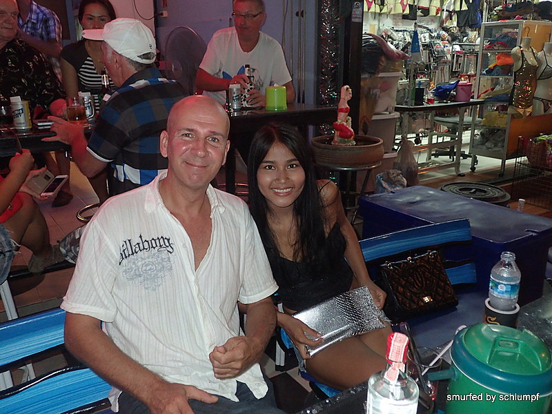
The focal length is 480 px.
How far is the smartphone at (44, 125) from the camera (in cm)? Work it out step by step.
Edges: (33, 123), (53, 123)
Physical size across the view ≈ 8.2 cm
Size in the image = 53 − 33 = 20 px
Depth = focal length × physical size ÷ size in the image = 480 × 8.2 ÷ 20 = 196.8 cm
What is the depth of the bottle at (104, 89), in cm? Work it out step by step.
Edges: (104, 70), (100, 109)
Physical size across the view ≈ 18.1 cm
Size in the image = √((104 − 100)² + (109 − 70)²) = 39 px
Depth = focal length × physical size ÷ size in the image = 480 × 18.1 ÷ 39 = 222.8 cm
